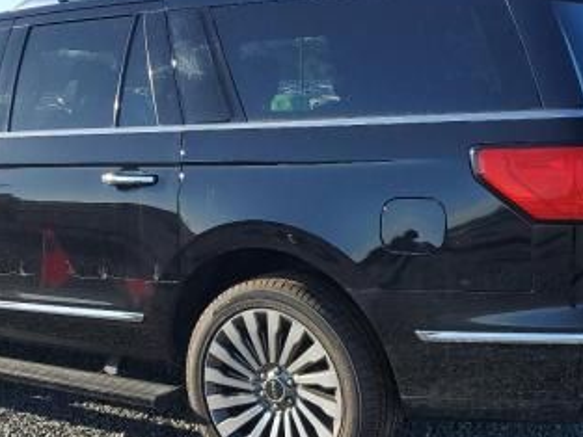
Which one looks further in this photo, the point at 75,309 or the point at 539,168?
the point at 75,309

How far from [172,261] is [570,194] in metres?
1.63

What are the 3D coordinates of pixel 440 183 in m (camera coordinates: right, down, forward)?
(0.51, -0.12, 3.29)

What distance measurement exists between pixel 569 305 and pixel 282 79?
1.43 m

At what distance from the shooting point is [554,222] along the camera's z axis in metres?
3.13

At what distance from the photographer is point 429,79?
11.3ft

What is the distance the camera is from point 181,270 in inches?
153

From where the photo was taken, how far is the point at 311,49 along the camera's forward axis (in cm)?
373

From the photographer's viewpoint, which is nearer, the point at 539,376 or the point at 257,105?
the point at 539,376

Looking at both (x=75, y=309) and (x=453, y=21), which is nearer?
(x=453, y=21)

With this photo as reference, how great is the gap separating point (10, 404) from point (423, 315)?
8.33ft

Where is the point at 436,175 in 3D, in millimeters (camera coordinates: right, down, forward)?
(501, -147, 3293)

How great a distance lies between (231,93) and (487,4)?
109cm

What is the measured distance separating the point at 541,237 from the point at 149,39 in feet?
6.41

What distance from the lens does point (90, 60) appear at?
14.3ft

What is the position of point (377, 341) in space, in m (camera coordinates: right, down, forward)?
(0.32, 0.46, 3.57)

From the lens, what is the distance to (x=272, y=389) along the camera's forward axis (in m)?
3.76

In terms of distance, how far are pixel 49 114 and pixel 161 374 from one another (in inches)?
60.1

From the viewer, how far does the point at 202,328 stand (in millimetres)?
3874

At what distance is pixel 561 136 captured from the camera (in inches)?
124

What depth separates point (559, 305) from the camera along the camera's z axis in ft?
10.4
